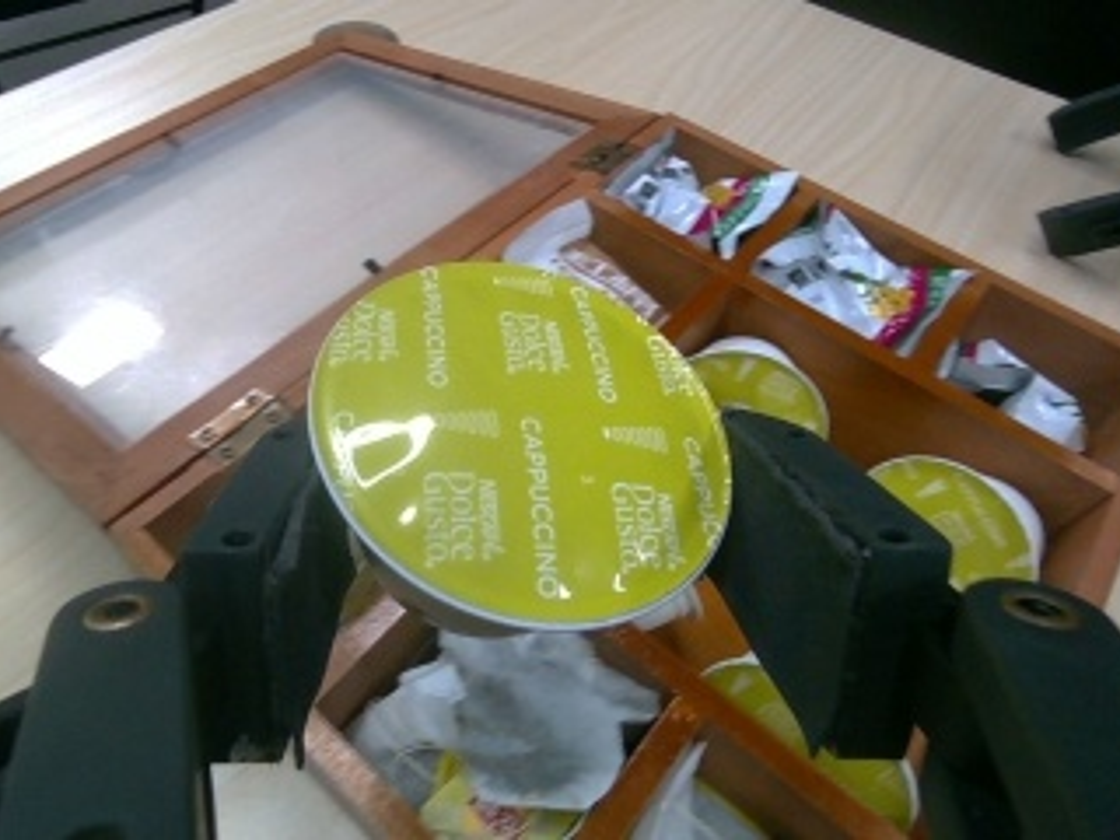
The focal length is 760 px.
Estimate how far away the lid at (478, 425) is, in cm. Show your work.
Actual size ≈ 5.1 cm
Opposite edges: (323, 348), (714, 544)
Size in pixels = √((714 − 323)² + (544 − 348)²) = 437 px
Distance from the camera = focal length × actual size ÷ size in pixels = 760 × 5.1 ÷ 437 = 8.9 cm
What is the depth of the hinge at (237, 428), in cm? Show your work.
Actual size ≈ 2.3 cm
Opposite edges: (208, 449), (277, 401)
Size in pixels = √((277 − 208)² + (449 − 401)²) = 84 px
Distance from the camera = focal length × actual size ÷ size in pixels = 760 × 2.3 ÷ 84 = 20.8 cm
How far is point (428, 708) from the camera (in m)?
0.174
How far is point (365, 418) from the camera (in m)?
0.087
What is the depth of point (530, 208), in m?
0.268
